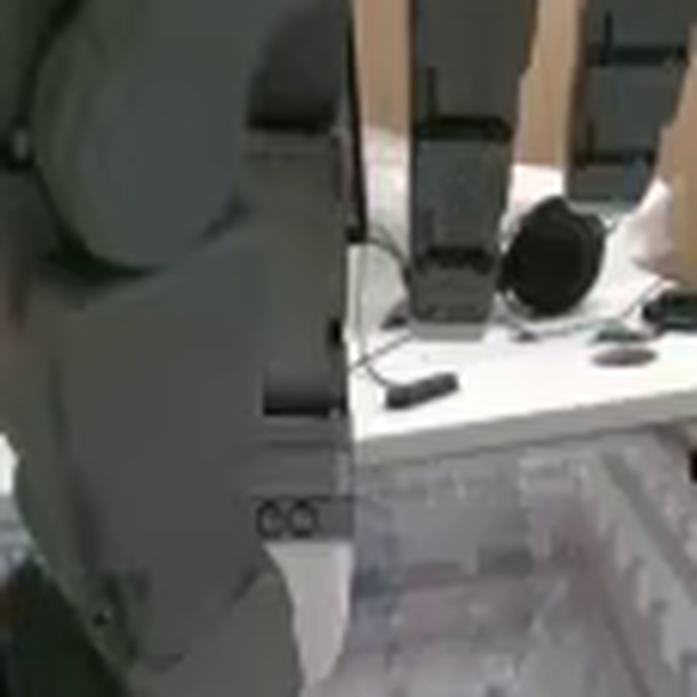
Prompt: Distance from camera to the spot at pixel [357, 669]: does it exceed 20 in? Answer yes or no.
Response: No.

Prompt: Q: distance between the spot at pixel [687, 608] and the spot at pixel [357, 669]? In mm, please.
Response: ~132 mm.

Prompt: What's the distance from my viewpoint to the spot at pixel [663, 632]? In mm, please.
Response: ~302 mm.

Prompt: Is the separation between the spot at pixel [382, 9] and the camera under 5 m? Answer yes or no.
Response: Yes.

